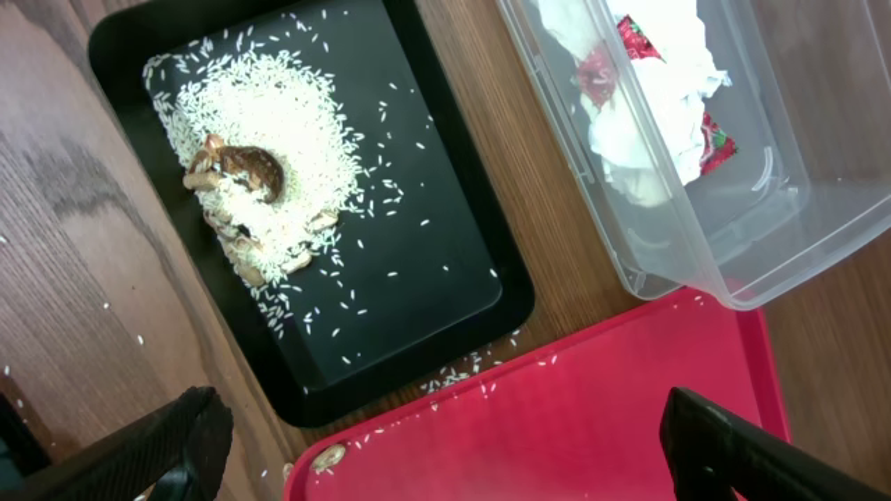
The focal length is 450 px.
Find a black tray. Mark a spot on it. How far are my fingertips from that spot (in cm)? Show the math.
Where the fingertips would meet: pixel (441, 411), depth ≈ 9.5 cm
Black tray: pixel (440, 312), depth ≈ 34.0 cm
Ahead = object depth - fingertip depth = 34.0 - 9.5 = 24.5 cm
Right of the fingertips ≈ -0.3 cm
Down from the fingertips ≈ 1.2 cm
Distance = √(ahead² + right² + down²) = √(24.5² + (-0.3)² + 1.2²) = 24.5 cm
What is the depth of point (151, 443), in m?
0.07
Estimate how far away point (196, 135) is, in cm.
29.6
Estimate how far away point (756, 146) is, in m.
0.38
